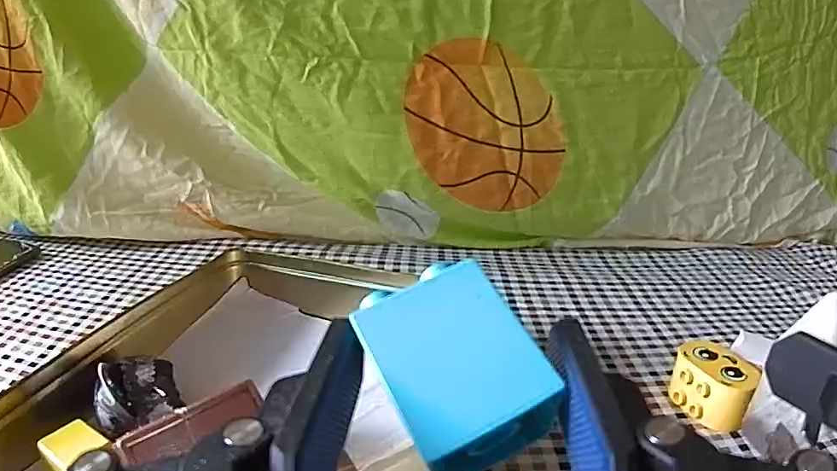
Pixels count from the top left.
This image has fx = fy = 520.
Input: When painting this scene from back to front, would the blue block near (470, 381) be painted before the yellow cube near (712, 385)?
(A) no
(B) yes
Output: A
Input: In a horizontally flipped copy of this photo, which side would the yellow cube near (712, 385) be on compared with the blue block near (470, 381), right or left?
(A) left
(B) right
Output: A
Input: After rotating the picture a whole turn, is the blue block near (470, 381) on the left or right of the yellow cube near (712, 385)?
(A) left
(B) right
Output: A
